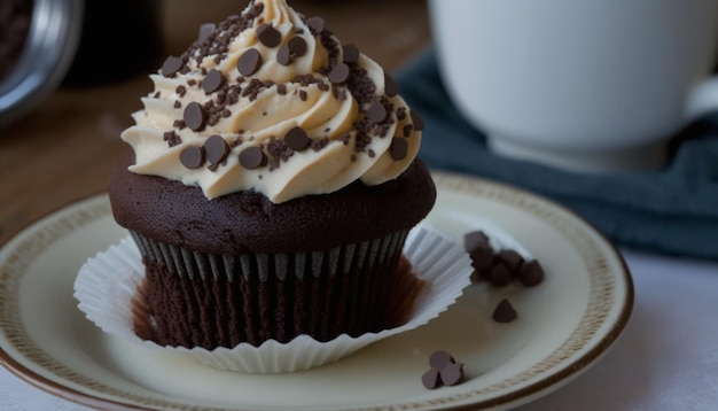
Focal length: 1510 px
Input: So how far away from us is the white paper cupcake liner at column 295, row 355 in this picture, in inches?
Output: 12.6
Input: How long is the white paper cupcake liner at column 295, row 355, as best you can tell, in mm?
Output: 89
